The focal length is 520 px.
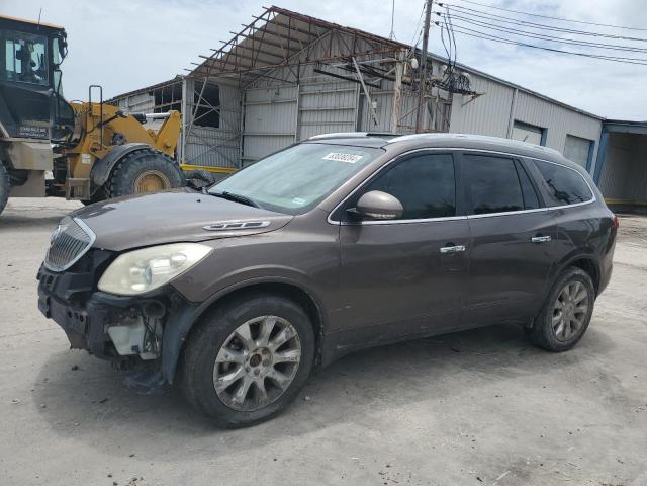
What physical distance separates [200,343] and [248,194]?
4.13 ft

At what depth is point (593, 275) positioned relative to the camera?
4820mm

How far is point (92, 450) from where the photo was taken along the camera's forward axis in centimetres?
270

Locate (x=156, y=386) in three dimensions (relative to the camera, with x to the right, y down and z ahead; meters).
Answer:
(-0.92, 0.78, 2.82)

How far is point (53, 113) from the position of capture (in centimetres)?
951

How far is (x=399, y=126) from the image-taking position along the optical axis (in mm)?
17141

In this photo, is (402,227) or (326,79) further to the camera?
(326,79)

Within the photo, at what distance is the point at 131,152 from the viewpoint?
10156 mm

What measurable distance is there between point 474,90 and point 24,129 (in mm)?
14185

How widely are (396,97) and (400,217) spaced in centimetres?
1272

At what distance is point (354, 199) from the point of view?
331cm

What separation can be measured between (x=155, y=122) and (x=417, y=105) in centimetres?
854

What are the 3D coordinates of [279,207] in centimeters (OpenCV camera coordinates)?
(-28, -23, 334)

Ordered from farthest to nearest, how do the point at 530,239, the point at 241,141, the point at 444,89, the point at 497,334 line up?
the point at 241,141, the point at 444,89, the point at 497,334, the point at 530,239

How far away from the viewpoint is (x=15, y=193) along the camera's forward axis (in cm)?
946

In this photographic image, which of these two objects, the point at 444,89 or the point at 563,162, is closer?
the point at 563,162

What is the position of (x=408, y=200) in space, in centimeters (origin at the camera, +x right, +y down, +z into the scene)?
(60, -29, 360)

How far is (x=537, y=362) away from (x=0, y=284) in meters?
5.42

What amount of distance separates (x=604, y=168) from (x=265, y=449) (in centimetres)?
2969

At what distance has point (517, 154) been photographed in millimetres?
4305

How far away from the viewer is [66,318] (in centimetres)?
287

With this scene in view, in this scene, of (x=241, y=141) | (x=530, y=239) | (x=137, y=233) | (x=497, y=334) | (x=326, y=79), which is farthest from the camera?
(x=241, y=141)

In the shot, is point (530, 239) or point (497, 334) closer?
point (530, 239)
